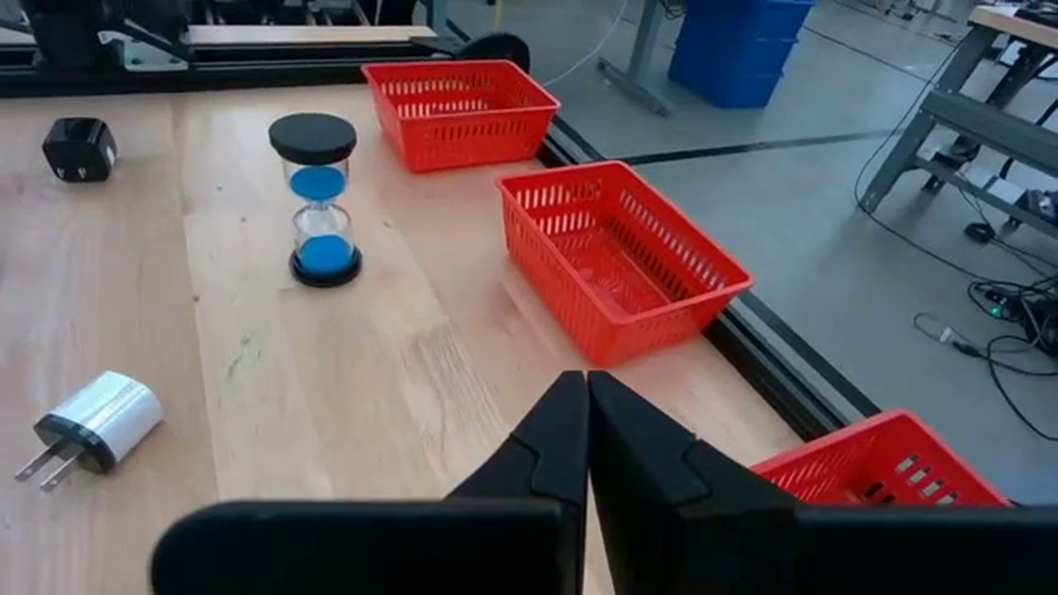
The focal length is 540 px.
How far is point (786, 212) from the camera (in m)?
2.131
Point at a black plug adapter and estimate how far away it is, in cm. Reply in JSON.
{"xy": [78, 142], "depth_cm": 36.8}
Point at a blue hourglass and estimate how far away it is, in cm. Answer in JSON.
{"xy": [314, 138], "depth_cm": 29.4}
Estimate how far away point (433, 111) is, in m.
0.526
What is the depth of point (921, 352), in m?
1.628
